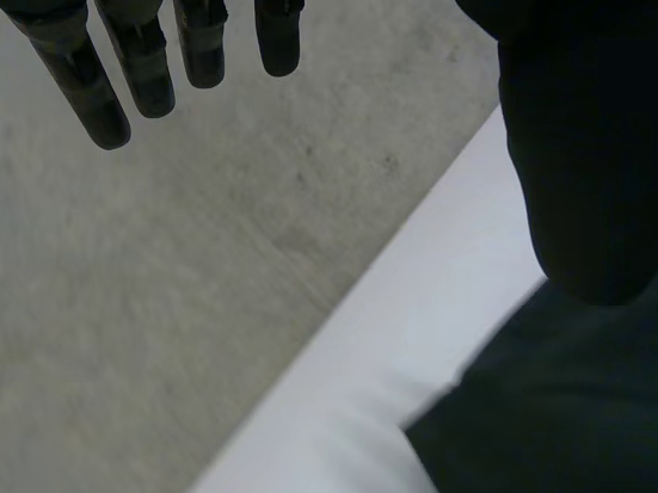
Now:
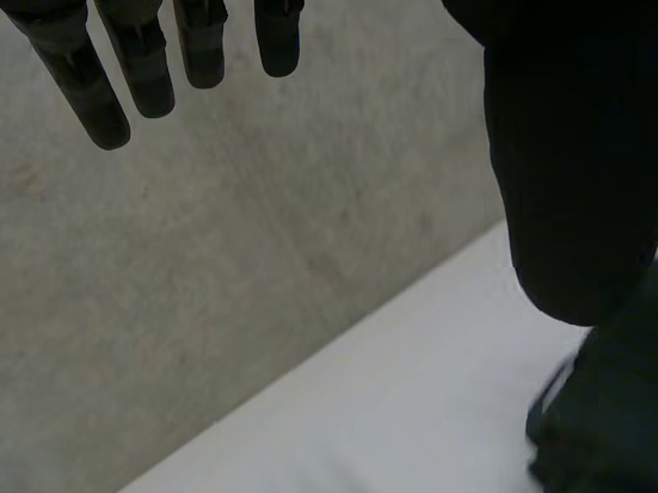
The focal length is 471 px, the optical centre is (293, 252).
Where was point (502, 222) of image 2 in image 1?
[471, 139]
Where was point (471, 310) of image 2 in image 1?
[468, 241]
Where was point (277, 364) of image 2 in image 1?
[275, 362]
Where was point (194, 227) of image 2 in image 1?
[136, 239]
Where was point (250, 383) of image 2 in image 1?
[251, 391]
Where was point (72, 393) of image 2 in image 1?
[53, 464]
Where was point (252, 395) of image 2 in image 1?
[258, 404]
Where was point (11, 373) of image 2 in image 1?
out of view
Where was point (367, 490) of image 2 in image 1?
[411, 489]
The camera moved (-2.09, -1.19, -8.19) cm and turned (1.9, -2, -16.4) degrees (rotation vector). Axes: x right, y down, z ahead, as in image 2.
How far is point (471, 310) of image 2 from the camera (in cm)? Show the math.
In image 1: (468, 241)
Lens distortion: small
Without the rotation = (468, 241) rotated by (-1.9, 2, 16.4) degrees = (481, 309)
Parallax in x = 481 − 471 = 10 px
Pixels from centre = 481 − 293 = 188 px
Depth = (focal length × move right − pixels from centre × move ahead) ÷ parallax = (471 × (-2.09) − 188 × (-8.19)) ÷ 10 = (-984.39 − (-1539.72)) ÷ 10 = 555.33 ÷ 10 = 55.5 cm
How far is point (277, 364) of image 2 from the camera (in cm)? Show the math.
In image 1: (275, 362)
Lens distortion: small
Without the rotation = (275, 362) rotated by (-1.9, 2, 16.4) degrees = (258, 371)
Parallax in x = 258 − 277 = -19 px
Pixels from centre = 258 − 293 = -35 px
Depth = (focal length × move right − pixels from centre × move ahead) ÷ parallax = (471 × (-2.09) − (-35) × (-8.19)) ÷ (-19) = (-984.39 − 286.65) ÷ (-19) = -1271.04 ÷ (-19) = 66.9 cm
